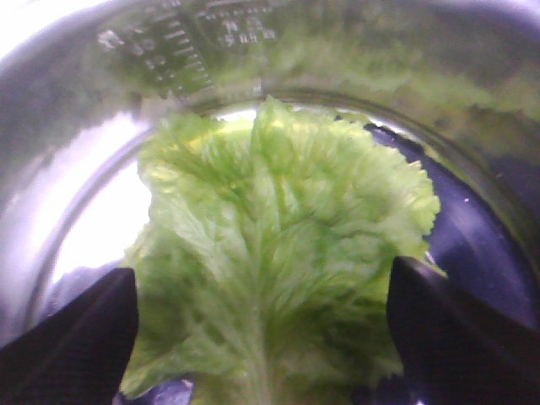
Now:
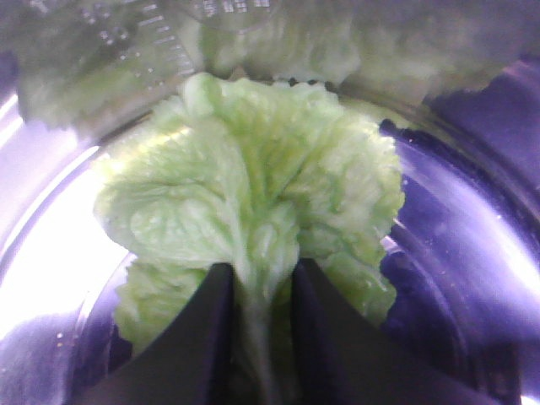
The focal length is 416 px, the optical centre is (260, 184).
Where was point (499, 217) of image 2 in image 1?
[467, 199]
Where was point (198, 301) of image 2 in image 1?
on the gripper
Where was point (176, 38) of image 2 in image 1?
[201, 61]
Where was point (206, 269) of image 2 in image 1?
moved
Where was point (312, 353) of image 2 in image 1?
on the gripper
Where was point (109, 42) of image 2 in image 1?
[149, 66]
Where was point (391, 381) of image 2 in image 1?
on the gripper
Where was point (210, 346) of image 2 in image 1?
on the gripper
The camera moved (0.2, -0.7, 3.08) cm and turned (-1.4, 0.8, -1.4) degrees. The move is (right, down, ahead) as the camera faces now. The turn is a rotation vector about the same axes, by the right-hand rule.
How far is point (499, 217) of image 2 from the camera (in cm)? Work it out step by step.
In image 1: (467, 199)
Lens distortion: small
Corrected for the turn = (467, 199) rotated by (1.4, -0.8, 1.4) degrees = (459, 194)
Shift in x = 459 - 499 = -40 px
Pixels from centre = 459 - 260 = 199 px
Depth = (focal length × move right - pixels from centre × move ahead) / shift = (416 × 0.2 - 199 × 3.08) / (-40) = (83.2 - 612.92) / (-40) = -529.72 / (-40) = 13.2 cm
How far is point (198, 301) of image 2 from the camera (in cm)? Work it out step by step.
In image 1: it moves with the camera, so can't triangulate
Estimated depth ≈ 9.1 cm
